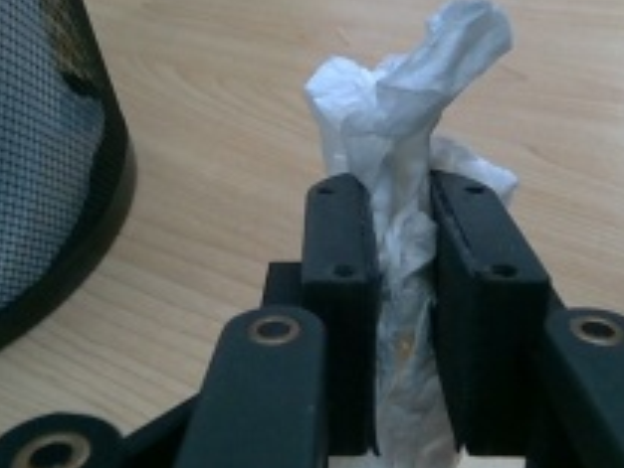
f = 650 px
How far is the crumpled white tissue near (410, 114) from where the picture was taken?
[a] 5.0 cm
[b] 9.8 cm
b
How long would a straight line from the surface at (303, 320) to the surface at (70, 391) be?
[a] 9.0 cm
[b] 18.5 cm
b
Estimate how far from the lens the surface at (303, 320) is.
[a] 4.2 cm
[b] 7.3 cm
b
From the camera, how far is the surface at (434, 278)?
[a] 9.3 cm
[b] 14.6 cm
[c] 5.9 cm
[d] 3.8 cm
a
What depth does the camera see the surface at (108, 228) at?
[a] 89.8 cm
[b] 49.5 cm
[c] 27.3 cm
c
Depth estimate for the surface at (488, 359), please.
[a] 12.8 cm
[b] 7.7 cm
b
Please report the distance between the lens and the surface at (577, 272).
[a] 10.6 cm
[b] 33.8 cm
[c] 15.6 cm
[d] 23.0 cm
d
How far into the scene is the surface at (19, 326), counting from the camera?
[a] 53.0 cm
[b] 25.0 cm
b
